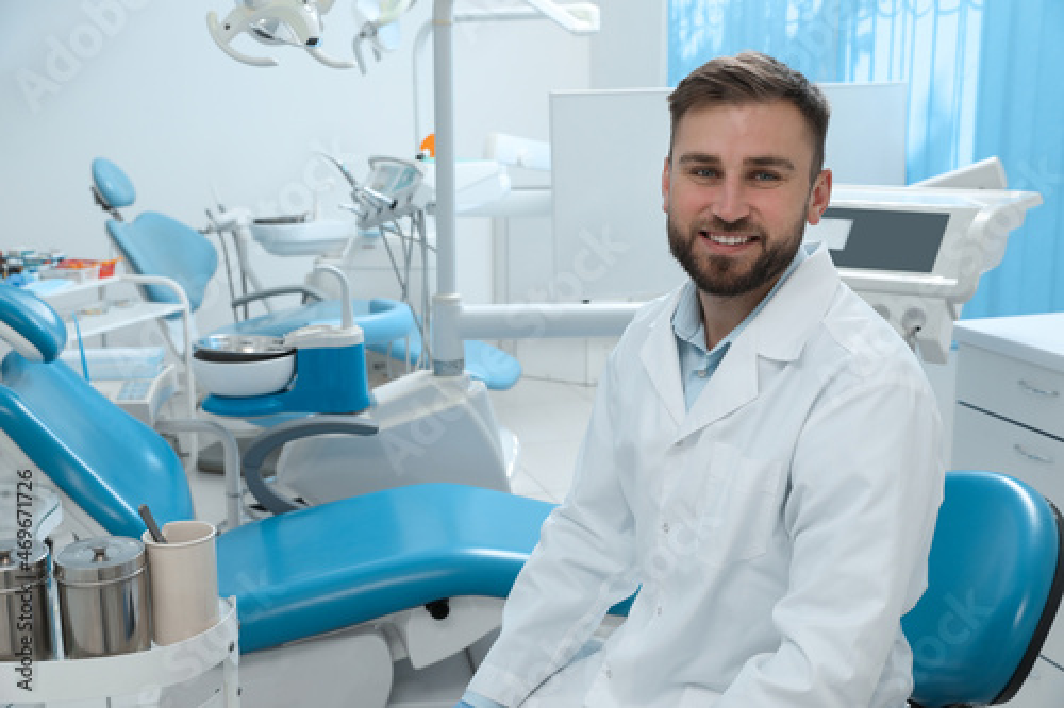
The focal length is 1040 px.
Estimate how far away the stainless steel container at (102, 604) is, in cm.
109.9
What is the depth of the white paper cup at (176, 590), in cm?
114.9
